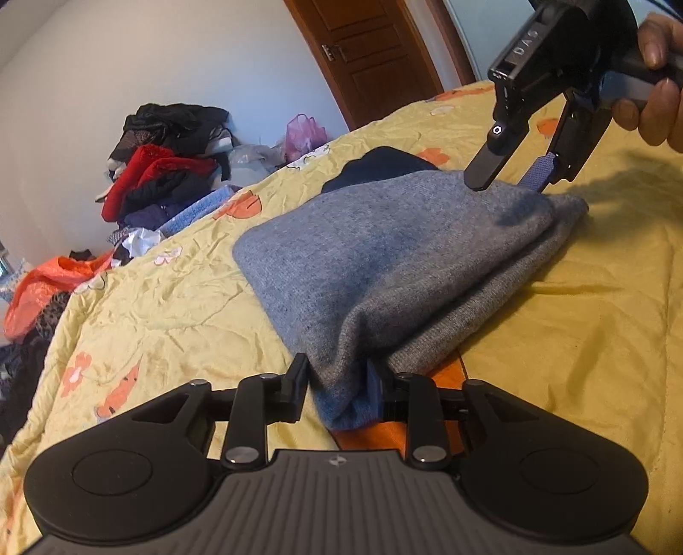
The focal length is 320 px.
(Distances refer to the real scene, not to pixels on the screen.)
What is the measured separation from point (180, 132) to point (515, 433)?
6.727 ft

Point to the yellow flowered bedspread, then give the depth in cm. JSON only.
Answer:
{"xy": [162, 299], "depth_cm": 37.9}

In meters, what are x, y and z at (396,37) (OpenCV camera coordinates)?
(0.481, -1.945, 1.932)

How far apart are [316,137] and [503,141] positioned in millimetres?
2031

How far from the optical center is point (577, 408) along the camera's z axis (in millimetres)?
99

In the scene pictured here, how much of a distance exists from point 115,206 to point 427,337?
1890 mm

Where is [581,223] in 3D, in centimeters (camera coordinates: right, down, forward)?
(17.3, -4.3, 17.3)

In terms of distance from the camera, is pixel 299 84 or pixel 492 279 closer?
pixel 492 279

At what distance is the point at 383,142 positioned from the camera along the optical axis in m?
0.513

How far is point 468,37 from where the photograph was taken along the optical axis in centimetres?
102.0

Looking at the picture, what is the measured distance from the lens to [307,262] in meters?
0.202

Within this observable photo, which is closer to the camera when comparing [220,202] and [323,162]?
[323,162]

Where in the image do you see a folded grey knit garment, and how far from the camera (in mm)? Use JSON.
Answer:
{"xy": [384, 261], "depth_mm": 187}

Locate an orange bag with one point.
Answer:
(47, 282)

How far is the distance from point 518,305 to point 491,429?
4.66 inches

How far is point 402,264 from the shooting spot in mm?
181

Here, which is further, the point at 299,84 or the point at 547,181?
the point at 299,84

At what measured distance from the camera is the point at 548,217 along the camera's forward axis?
163 millimetres

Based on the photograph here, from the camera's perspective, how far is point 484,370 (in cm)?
13.9

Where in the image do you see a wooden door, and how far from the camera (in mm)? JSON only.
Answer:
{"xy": [367, 56], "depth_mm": 1968}

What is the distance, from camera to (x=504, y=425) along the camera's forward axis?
66mm
